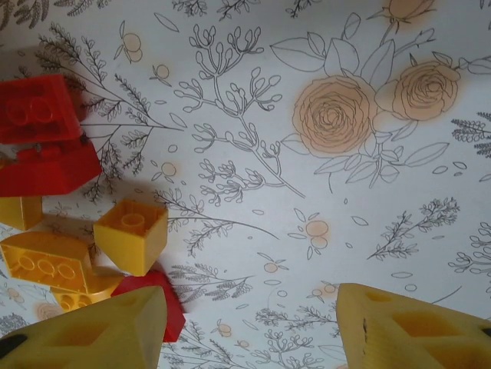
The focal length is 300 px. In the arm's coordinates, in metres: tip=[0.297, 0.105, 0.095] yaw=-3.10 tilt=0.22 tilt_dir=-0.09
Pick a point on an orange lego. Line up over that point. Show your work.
Orange lego: at (130, 234)
Going straight down, the gripper lands at: (281, 188)
Gap right in the image ≈ -0.080 m
Gap up in the image ≈ -0.021 m
Image right, in the arm's axes = (cos(yaw), sin(yaw)) = (cos(-3.10), sin(-3.10)) = (-0.999, -0.042)
Image up, in the arm's axes = (-sin(yaw), cos(yaw)) = (0.042, -0.999)
Move = gap right · image right + gap up · image up = -0.080 · (-0.999, -0.042) + (-0.021) · (0.042, -0.999) = (0.079, 0.024) m
New position = tip + move = (0.297, 0.105) + (0.079, 0.024) = (0.376, 0.129) m
Distance to move = √(0.079² + 0.024²) = 0.083 m
Lined up before moving (within 0.02 m)? 0.083 ≥ 0.02, so no
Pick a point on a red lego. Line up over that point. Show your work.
Red lego: at (36, 107)
Going straight down, the gripper lands at: (281, 188)
Gap right in the image ≈ -0.125 m
Gap up in the image ≈ 0.046 m
Image right, in the arm's axes = (cos(yaw), sin(yaw)) = (cos(-3.10), sin(-3.10)) = (-0.999, -0.042)
Image up, in the arm's axes = (-sin(yaw), cos(yaw)) = (0.042, -0.999)
Move = gap right · image right + gap up · image up = -0.125 · (-0.999, -0.042) + 0.046 · (0.042, -0.999) = (0.127, -0.041) m
New position = tip + move = (0.297, 0.105) + (0.127, -0.041) = (0.424, 0.064) m
Distance to move = √(0.127² + (-0.041)²) = 0.133 m
Lined up before moving (within 0.02 m)? 0.133 ≥ 0.02, so no
